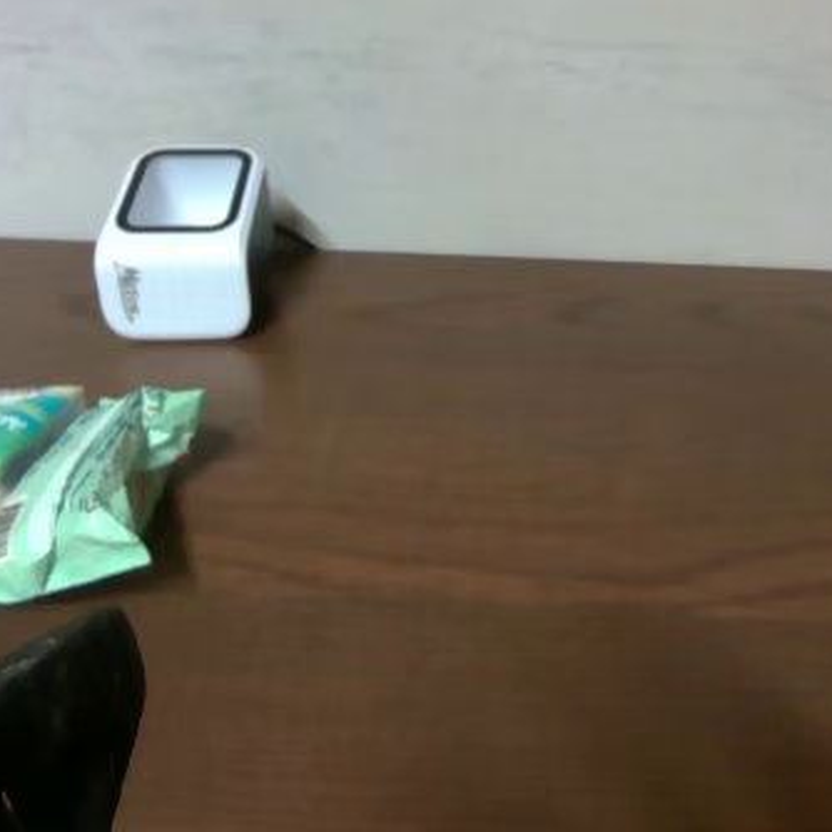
Guess the length of the green packet at (61,536). Answer in millimetres. Roughly is fine. I make the green packet at (61,536) about 106 mm.
How far is the green packet at (61,536) from where the picture was taken in millimetres? Roughly is fine. Roughly 297 mm from the viewpoint.
